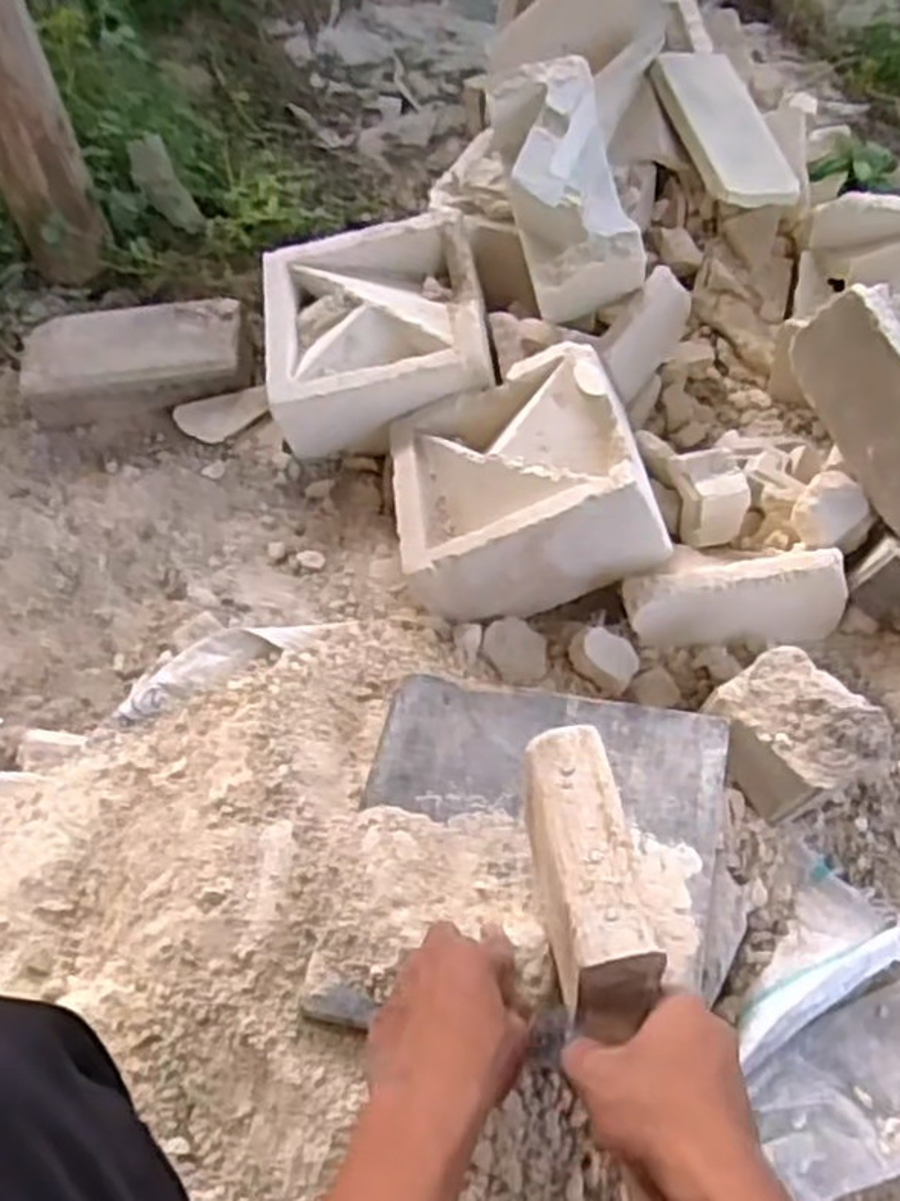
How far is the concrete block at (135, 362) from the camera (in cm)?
100.5
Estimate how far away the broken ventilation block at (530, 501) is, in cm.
84.9
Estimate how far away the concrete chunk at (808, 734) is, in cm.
73.2
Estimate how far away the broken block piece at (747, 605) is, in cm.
80.6
